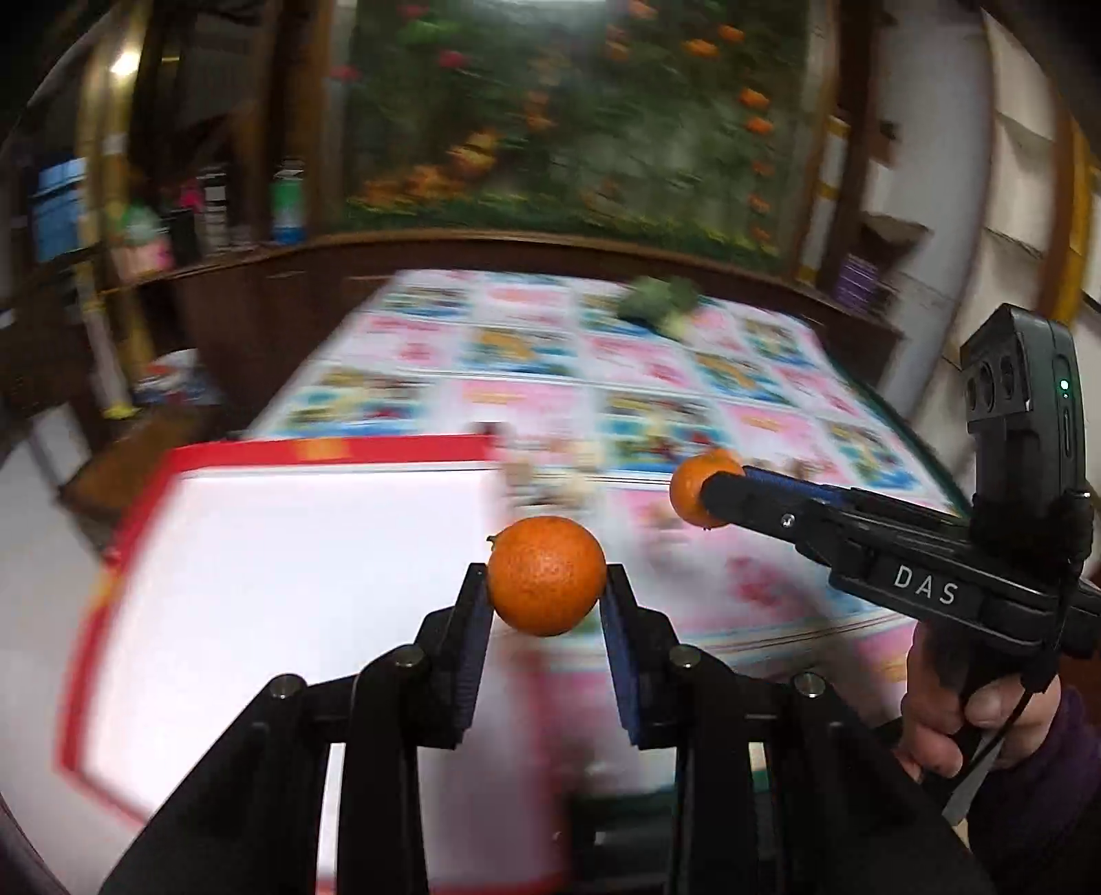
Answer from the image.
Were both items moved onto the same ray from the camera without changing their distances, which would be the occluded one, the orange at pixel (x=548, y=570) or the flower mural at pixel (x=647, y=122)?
The flower mural.

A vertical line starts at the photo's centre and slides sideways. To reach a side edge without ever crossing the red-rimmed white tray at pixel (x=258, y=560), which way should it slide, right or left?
Right.

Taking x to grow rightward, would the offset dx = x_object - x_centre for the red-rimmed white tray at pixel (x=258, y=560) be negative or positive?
Negative.

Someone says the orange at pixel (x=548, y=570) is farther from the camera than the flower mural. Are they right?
No.

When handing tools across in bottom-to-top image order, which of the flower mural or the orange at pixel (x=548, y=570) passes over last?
The flower mural.

